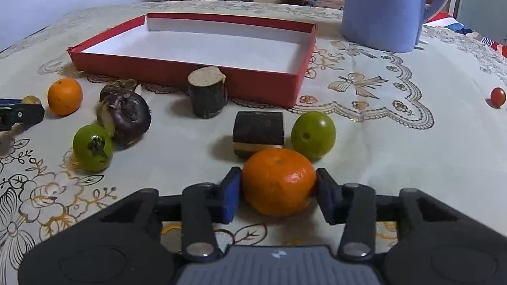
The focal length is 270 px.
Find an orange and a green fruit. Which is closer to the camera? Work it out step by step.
Orange: at (278, 177), depth ≈ 12.0 cm
Green fruit: at (314, 134), depth ≈ 17.8 cm
Depths: 12.0 < 17.8
Closer to the camera: orange
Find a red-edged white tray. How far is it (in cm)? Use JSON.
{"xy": [262, 56], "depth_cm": 34.5}
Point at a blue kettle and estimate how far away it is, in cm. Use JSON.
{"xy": [385, 11], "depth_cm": 39.8}
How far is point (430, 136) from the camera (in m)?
0.22
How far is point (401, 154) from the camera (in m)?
0.20
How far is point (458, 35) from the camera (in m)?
0.63
